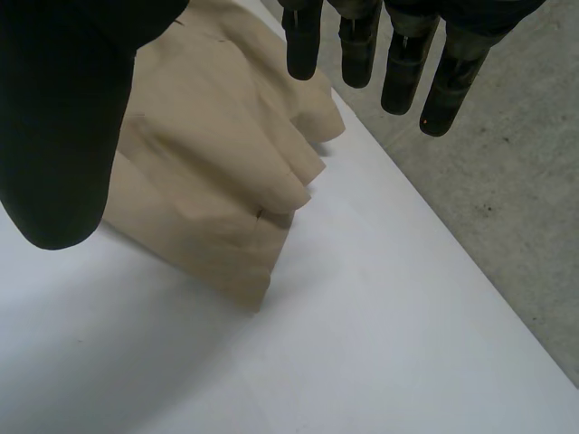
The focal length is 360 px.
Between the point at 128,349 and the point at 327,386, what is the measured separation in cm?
14.5

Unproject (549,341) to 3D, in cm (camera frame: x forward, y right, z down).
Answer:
(58.3, 43.5, 21.1)

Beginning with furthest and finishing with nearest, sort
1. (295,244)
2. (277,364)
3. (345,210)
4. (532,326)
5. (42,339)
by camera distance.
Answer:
(532,326), (345,210), (295,244), (277,364), (42,339)

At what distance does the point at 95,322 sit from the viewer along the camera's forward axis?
0.204 metres

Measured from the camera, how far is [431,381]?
1.103 ft

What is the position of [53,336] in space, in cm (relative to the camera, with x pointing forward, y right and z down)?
(18.9, -12.5, 6.6)

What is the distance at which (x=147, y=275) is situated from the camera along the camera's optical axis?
0.783 feet

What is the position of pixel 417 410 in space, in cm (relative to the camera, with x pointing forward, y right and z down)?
(29.9, 11.1, 16.7)

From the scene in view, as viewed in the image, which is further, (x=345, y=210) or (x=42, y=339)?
(x=345, y=210)

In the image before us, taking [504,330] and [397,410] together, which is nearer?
[397,410]

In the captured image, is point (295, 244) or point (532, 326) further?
point (532, 326)

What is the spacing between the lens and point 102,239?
237 mm

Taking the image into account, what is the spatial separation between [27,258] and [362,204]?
380 mm

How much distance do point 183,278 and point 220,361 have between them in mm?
63

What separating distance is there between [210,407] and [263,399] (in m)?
0.038

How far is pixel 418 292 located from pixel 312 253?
165 millimetres

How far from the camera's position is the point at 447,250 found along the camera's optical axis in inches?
23.03

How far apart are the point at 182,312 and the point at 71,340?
0.066 m

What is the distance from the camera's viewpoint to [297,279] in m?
0.316

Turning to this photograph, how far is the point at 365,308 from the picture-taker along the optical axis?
347mm

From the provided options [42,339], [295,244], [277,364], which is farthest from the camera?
[295,244]

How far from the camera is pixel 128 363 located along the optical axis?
20.1 cm

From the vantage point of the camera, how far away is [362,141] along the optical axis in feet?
2.170
